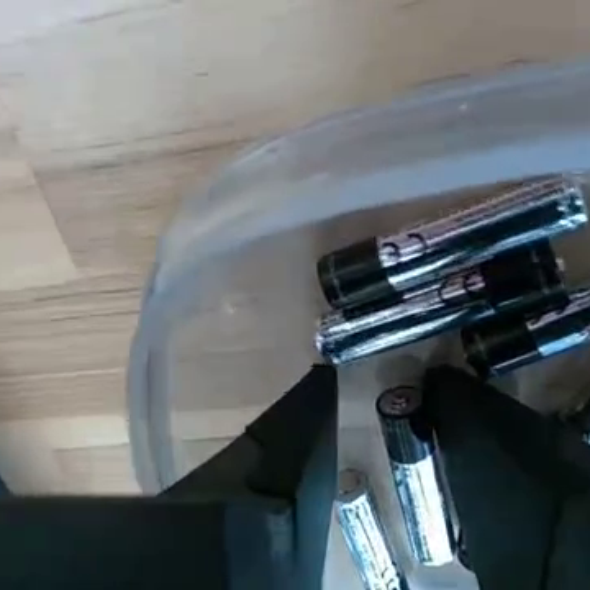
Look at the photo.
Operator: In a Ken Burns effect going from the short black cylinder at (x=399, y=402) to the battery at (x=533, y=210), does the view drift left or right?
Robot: right
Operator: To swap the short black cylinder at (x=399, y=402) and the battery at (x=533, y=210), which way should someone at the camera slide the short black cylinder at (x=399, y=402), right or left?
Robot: right
